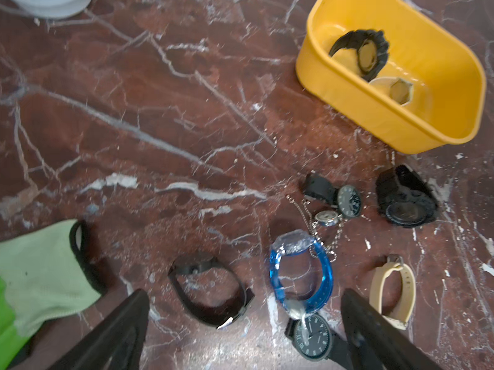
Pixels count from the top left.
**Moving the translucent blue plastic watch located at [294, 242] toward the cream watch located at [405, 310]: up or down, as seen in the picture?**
down

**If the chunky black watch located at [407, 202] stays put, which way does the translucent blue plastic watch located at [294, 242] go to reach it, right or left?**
right

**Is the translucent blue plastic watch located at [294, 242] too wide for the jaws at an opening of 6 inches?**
no

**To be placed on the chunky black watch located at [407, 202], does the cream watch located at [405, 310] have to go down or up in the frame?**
up

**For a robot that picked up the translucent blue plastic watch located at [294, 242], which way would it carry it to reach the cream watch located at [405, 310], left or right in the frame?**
right

